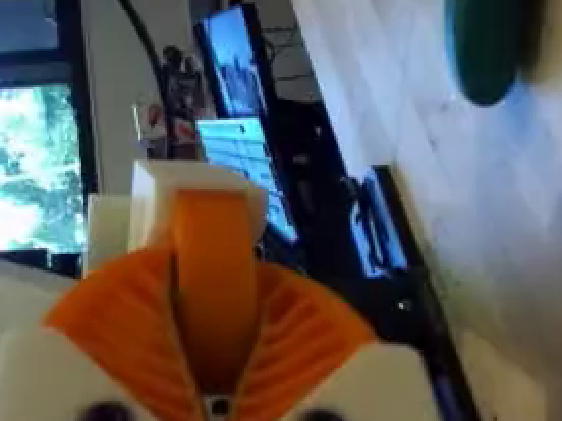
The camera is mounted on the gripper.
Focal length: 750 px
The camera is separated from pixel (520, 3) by 30.9 centimeters.
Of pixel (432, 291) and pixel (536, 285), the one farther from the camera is pixel (432, 291).
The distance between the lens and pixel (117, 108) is 294.5 centimeters.
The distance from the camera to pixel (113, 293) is 14.2 centimeters.
